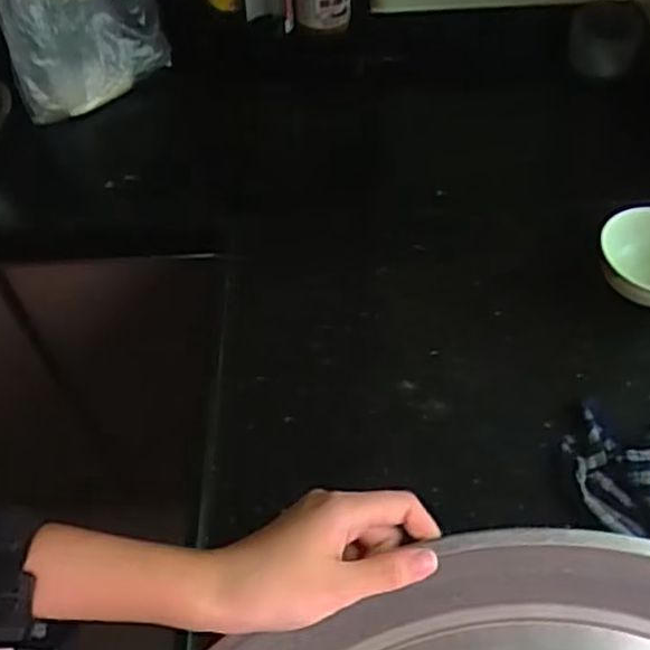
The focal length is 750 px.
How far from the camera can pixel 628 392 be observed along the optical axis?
2.168 feet

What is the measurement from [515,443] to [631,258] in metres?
0.236

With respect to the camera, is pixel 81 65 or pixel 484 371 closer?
pixel 484 371

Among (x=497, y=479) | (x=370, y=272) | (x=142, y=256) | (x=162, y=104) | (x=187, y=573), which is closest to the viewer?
(x=187, y=573)

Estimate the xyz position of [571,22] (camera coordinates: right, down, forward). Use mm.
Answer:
(303, -372, 894)

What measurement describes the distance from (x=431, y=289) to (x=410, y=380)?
4.34 inches

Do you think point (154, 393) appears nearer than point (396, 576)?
No

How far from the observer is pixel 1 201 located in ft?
2.906

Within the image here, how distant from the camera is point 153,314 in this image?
3.197ft

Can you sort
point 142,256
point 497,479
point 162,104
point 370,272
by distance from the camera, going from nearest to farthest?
point 497,479
point 370,272
point 142,256
point 162,104

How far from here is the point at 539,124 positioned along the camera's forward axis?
41.08 inches

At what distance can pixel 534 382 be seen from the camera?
0.672 m

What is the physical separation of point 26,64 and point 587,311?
68.8 centimetres

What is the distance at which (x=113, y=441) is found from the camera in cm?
114.3

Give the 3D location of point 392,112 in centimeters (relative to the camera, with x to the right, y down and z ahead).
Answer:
(9.4, -29.9, 103.9)

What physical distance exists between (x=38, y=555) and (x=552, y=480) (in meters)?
0.404

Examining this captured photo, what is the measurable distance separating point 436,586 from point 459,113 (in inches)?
29.93

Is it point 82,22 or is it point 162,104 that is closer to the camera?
point 82,22

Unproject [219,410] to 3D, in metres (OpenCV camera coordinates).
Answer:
(-0.090, 0.073, 0.658)

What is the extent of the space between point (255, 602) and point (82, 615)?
0.089 meters

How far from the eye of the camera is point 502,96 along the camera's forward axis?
996 mm

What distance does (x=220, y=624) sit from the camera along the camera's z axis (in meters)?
0.385

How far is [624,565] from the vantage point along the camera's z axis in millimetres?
422
